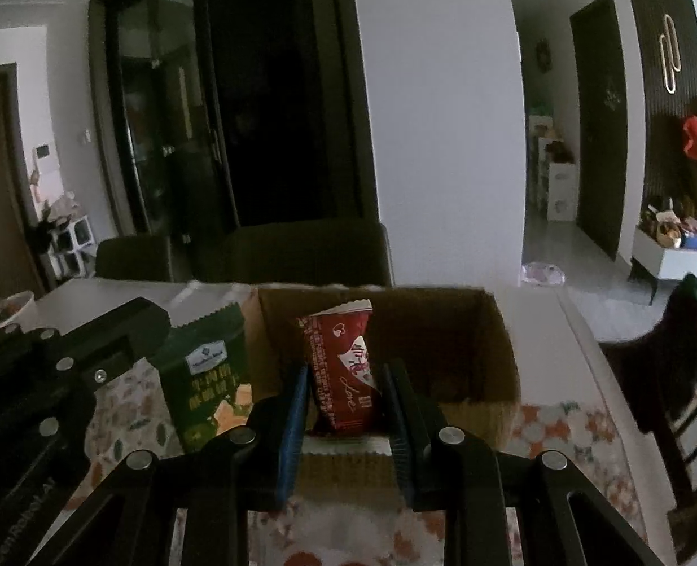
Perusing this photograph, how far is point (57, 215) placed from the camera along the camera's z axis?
156.5 cm

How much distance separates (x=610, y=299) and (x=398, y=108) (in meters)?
1.702

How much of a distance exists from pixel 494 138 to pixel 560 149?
8.122 feet

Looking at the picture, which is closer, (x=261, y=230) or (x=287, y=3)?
(x=261, y=230)

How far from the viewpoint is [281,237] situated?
0.727m

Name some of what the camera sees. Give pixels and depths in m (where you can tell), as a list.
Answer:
- patterned tablecloth (341, 565): 0.217 m
- green snack packet (208, 373)
- open cardboard box (476, 339): 0.319 m
- red snack packet (343, 373): 0.111 m

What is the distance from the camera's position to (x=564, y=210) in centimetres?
287.4

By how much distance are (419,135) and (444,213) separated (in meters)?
0.320

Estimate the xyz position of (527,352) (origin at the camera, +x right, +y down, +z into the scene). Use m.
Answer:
(0.245, 0.097, 0.426)

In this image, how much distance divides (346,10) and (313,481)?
1398mm

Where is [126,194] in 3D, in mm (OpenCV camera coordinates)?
(-1310, -517, 1708)

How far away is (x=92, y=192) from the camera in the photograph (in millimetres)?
1650

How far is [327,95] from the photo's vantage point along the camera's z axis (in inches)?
51.88

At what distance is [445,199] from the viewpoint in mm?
1287

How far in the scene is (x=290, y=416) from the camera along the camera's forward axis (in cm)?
8.5

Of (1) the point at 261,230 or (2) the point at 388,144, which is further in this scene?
(2) the point at 388,144

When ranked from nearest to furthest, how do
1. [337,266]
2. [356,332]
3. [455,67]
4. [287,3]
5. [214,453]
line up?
[214,453] < [356,332] < [337,266] < [455,67] < [287,3]

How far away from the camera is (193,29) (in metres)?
1.231
